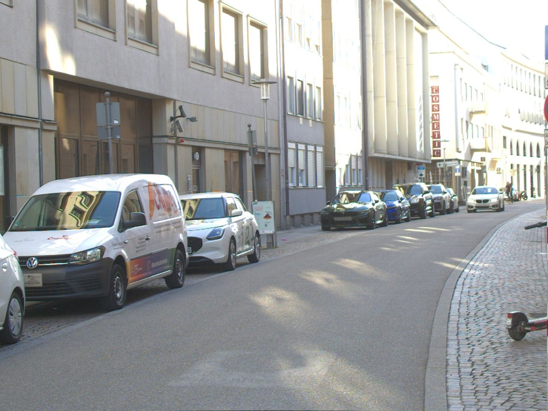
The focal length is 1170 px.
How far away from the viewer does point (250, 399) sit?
8.57 metres

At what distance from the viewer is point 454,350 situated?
36.2 feet

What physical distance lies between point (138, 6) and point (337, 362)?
1825 cm

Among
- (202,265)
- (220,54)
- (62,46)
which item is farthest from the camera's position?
(220,54)

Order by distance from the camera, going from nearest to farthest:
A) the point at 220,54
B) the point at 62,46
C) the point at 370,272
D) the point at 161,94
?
the point at 370,272 → the point at 62,46 → the point at 161,94 → the point at 220,54

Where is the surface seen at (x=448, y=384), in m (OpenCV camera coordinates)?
(1.38, 1.40, 9.26)

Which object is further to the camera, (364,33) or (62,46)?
(364,33)

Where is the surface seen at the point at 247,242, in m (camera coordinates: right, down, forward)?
(-0.51, 0.70, 22.23)

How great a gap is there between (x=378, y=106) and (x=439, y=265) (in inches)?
1469

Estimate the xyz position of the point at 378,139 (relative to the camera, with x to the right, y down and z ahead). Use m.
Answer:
(5.19, -3.25, 58.16)

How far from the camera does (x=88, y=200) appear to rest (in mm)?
18546

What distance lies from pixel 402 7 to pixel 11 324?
55.3m

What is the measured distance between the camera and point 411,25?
2699 inches

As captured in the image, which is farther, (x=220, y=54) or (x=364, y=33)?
(x=364, y=33)

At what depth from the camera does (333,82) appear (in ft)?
159

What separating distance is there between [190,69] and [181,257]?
1435 cm

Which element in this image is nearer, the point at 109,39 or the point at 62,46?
the point at 62,46

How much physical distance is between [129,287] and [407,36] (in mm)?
55018

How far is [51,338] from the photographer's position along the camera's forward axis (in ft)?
41.8

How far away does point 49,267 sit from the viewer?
14.7m

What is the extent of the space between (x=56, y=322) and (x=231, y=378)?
5683mm

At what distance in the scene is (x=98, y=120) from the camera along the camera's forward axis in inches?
1027

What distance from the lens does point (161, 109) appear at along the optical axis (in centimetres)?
3034
